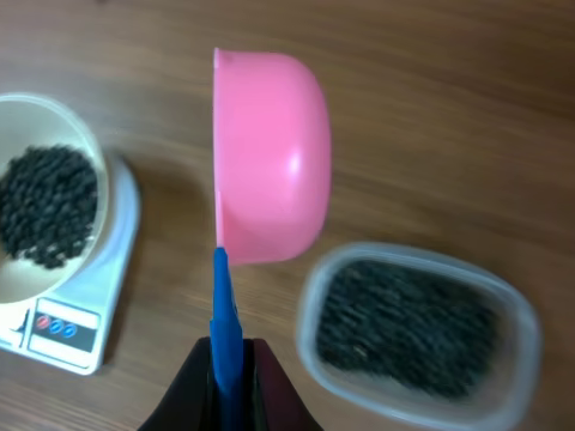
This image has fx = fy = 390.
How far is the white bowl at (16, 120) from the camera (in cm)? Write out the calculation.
Physical size ~ 16.7 cm
Edges: (8, 93), (8, 302)
Size in the image = 302 - 93 = 209 px
Depth = focal length * physical size / size in the image = 390 * 16.7 / 209 = 31.2 cm
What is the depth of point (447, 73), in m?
0.37
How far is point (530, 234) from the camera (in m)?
0.35
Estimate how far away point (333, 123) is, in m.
0.38
